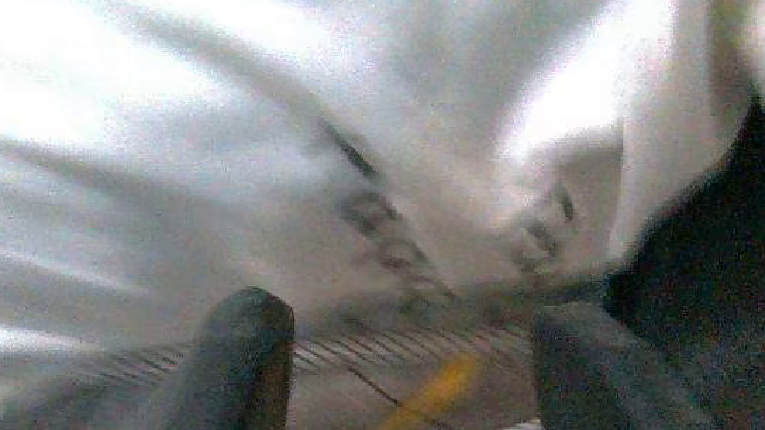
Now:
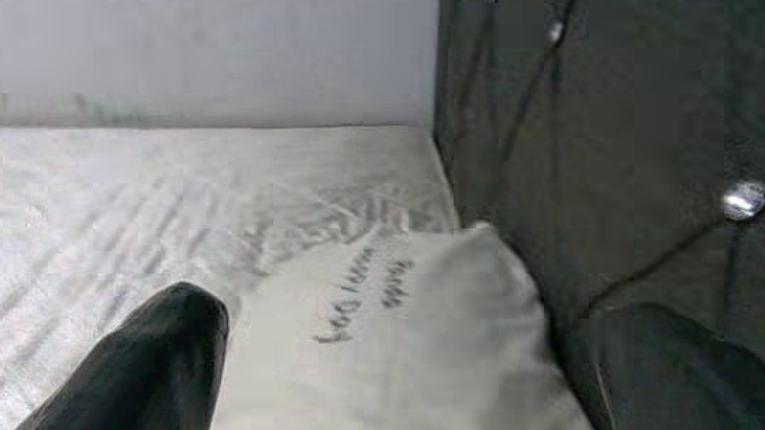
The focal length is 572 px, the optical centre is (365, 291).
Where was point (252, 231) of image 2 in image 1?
out of view
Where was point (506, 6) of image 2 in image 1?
out of view
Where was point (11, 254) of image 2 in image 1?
out of view
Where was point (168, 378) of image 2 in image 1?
on the gripper
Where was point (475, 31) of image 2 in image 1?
out of view
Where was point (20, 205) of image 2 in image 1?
out of view
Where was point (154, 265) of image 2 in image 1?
out of view
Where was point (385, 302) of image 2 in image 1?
out of view
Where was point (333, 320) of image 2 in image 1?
out of view
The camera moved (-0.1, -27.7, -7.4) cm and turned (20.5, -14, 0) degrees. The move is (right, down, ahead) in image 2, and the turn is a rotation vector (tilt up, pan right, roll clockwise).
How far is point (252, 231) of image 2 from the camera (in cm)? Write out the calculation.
Same point in image 1: out of view, so can't triangulate
Depth by eye ≈ 91.7 cm
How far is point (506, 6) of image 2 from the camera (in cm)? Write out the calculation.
Same point in image 1: out of view, so can't triangulate
Depth by eye ≈ 63.7 cm
